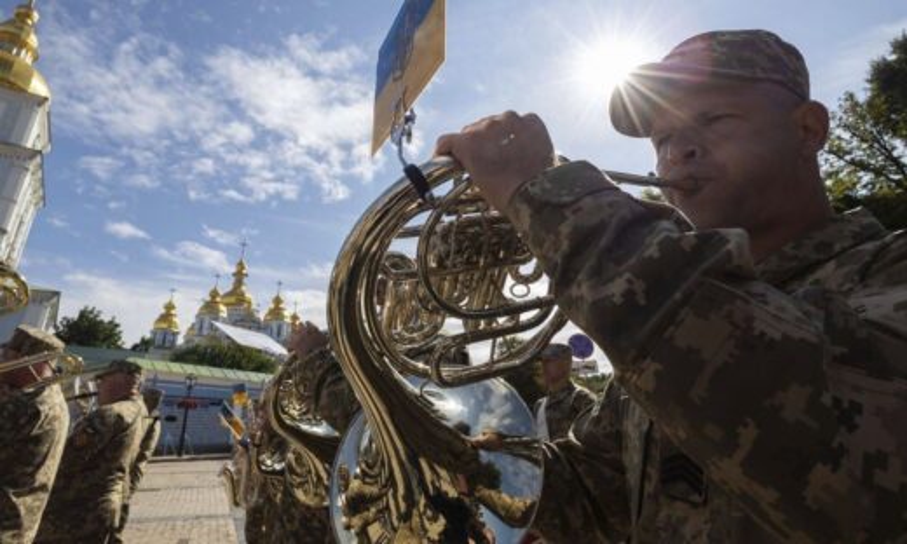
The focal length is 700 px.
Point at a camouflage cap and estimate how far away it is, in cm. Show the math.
Location: (705, 68)
Endpoints: (611, 98), (796, 47)
Size in the image = √((796 − 611)² + (98 − 47)²) = 192 px
True size ≈ 24.0 cm
Depth = focal length × true size / size in the image = 700 × 24.0 / 192 = 87.5 cm
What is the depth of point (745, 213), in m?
0.847
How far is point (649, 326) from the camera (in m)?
0.660
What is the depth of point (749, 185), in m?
0.843
